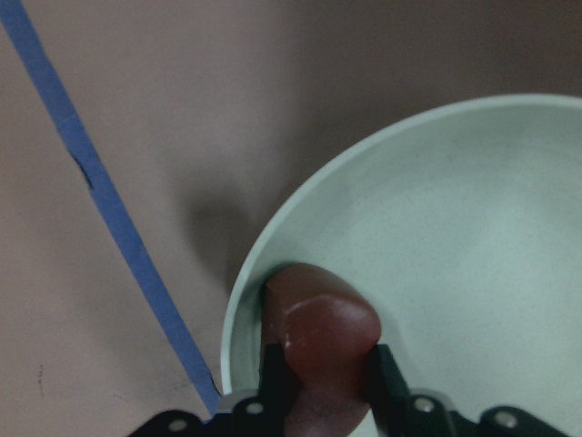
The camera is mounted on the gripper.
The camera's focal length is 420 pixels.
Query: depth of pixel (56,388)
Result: 19.0 cm
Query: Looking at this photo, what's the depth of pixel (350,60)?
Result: 14.9 cm
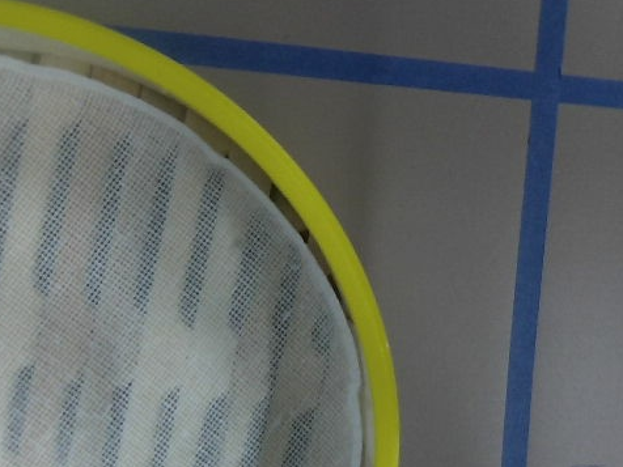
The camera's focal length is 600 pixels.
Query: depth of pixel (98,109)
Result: 18.4 cm
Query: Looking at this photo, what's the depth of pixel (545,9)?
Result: 21.1 cm
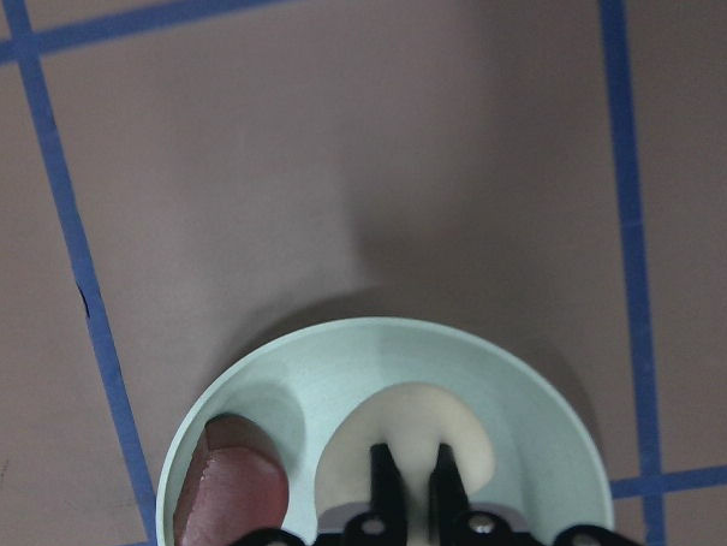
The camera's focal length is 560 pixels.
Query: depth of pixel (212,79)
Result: 23.5 cm
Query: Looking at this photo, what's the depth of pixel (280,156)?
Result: 23.9 cm
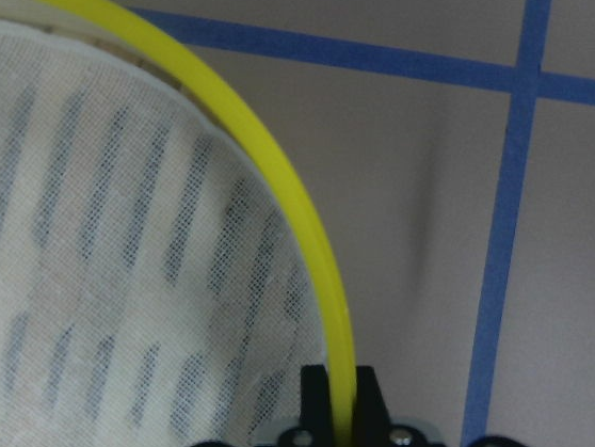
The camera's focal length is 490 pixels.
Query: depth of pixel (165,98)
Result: 16.7 cm
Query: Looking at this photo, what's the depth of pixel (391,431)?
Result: 11.6 cm
